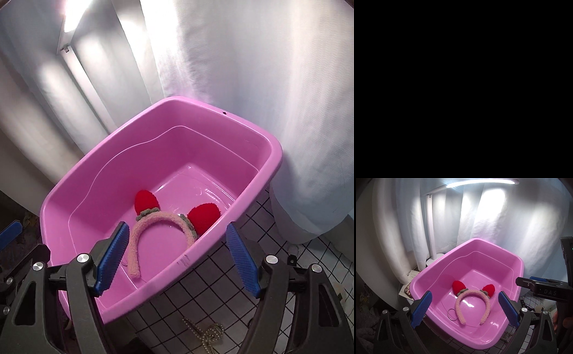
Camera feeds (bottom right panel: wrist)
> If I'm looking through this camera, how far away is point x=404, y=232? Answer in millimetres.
310mm
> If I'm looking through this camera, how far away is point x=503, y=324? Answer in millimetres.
133mm
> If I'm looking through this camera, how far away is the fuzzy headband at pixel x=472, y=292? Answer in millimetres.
357mm
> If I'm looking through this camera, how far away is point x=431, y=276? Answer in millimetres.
250mm
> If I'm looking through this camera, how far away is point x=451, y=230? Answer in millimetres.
491mm
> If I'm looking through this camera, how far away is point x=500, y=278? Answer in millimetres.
413mm
